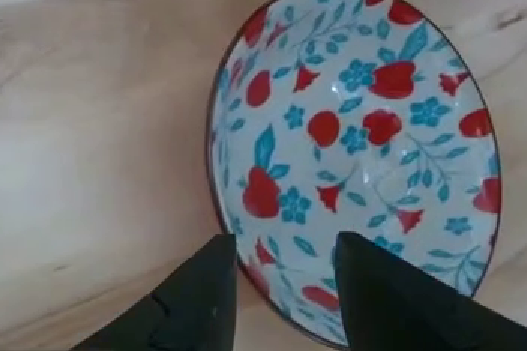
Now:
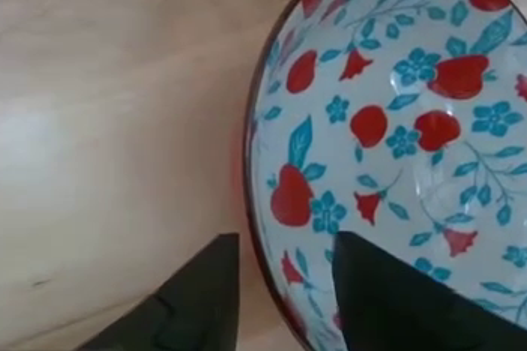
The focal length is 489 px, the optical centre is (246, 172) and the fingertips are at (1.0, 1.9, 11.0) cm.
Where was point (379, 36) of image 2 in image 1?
[321, 53]
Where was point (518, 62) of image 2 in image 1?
[439, 64]
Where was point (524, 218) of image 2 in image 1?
[460, 193]
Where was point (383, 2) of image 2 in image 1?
[318, 26]
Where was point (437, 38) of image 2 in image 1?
[370, 50]
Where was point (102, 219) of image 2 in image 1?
[103, 215]
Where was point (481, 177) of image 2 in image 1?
[423, 163]
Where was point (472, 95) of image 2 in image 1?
[406, 94]
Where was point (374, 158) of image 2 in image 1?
[331, 155]
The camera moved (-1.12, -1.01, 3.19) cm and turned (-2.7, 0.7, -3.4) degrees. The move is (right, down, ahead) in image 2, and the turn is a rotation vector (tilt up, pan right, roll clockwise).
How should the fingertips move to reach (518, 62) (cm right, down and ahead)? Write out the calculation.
Match in image 1: (439, 64)
Lens distortion: small
Corrected for the turn = (439, 64) rotated by (2.7, -0.7, 3.4) degrees = (441, 52)
Disparity in x = 441 - 518 = -77 px
Pixels from centre = 441 - 246 = 195 px
Depth = (focal length × move right - pixels from centre × move ahead) / disparity = (489 × (-1.12) - 195 × 3.19) / (-77) = (-547.68 - 622.05) / (-77) = -1169.73 / (-77) = 15.2 cm
Right of the camera ≈ 8.6 cm
Down from the camera ≈ -3.5 cm
Offset = (right, down, depth) - fingertips = (8.6, -3.5, 15.2) - (1.0, 1.9, 11.0) = (7.6, -5.4, 4.2) cm
Between the fingers? no
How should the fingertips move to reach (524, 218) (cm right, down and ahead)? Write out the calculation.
Match in image 1: (460, 193)
Lens distortion: small
Corrected for the turn = (460, 193) rotated by (2.7, -0.7, 3.4) degrees = (452, 182)
Disparity in x = 452 - 524 = -72 px
Pixels from centre = 452 - 246 = 206 px
Depth = (focal length × move right - pixels from centre × move ahead) / disparity = (489 × (-1.12) - 206 × 3.19) / (-72) = (-547.68 - 657.14) / (-72) = -1204.82 / (-72) = 16.7 cm
Right of the camera = (x - centre x) × depth / focal length = (524 - 246) × 16.7 / 489 = 9.5 cm
Down from the camera = (y - centre y) × depth / focal length = (218 - 172) × 16.7 / 489 = 1.6 cm
Offset = (right, down, depth) - fingertips = (9.5, 1.6, 16.7) - (1.0, 1.9, 11.0) = (8.5, -0.3, 5.7) cm
Between the fingers? no
